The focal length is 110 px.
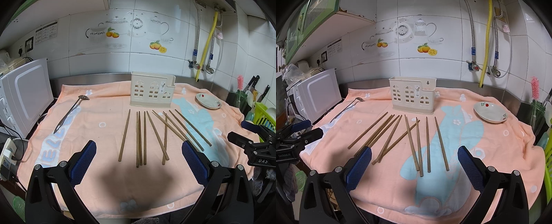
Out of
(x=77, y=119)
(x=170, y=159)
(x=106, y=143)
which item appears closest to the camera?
(x=170, y=159)

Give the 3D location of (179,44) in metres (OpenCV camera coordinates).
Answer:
(0.230, -0.384, 0.490)

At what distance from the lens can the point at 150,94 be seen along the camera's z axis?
1.462 feet

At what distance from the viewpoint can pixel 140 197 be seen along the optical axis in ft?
0.546

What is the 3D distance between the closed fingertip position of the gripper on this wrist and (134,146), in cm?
16.9

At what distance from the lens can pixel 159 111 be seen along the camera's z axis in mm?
456

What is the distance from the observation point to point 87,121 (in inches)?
13.74

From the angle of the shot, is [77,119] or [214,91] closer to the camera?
[77,119]

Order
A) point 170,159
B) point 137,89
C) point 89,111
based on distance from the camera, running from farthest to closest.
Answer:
point 137,89, point 89,111, point 170,159

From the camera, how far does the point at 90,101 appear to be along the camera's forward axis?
45.4 centimetres

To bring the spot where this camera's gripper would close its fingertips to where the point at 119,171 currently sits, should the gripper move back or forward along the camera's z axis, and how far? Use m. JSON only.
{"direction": "forward", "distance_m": 0.087}

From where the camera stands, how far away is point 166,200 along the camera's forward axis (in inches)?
6.32

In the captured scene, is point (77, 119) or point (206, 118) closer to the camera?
point (77, 119)

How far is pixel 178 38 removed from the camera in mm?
468

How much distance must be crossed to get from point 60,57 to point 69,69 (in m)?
0.091

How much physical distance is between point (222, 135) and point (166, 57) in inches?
19.08

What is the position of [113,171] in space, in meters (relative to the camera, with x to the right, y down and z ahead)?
(-0.060, 0.141, 0.214)

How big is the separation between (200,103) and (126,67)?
0.471m

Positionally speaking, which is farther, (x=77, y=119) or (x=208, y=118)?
(x=208, y=118)

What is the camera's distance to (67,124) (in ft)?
1.015

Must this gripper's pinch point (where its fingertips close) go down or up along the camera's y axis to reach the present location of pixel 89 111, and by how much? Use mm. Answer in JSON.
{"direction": "up", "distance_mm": 33}

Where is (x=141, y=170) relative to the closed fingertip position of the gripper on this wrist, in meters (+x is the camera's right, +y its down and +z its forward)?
(0.006, 0.106, 0.097)

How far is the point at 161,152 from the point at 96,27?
1.945 feet

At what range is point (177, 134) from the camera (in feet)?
1.099

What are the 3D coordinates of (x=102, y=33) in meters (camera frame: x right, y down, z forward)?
(-0.179, -0.376, 0.392)

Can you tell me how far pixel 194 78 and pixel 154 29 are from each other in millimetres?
407

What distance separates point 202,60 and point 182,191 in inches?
27.66
